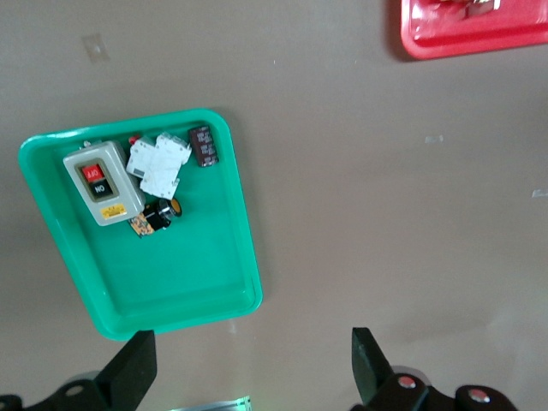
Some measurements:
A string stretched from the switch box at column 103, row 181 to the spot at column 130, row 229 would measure 10 cm.
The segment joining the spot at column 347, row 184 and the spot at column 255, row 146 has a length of 15 cm.
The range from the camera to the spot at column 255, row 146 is 47 cm.
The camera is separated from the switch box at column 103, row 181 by 40 cm.
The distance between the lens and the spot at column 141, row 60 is 41 cm.
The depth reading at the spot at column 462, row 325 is 67 cm.
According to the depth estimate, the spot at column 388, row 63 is 45 cm from the camera.
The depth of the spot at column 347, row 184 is 51 cm.
